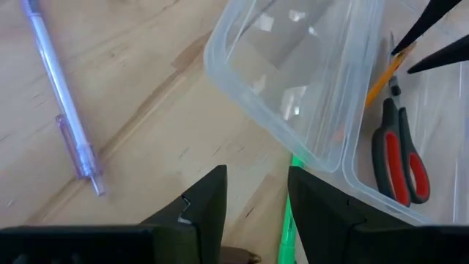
Q: Quick one: lateral offset from the jaws to the green pen @ (x=288, y=227)?
A: Right by 2.9 cm.
Q: Give me the range from the camera to the green pen @ (x=288, y=227).
A: 17.7 cm.
Q: Quick one: in the hand's frame, is the green pen @ (x=288, y=227) up or down from the tool line, and how far?
A: Down by 7.1 cm.
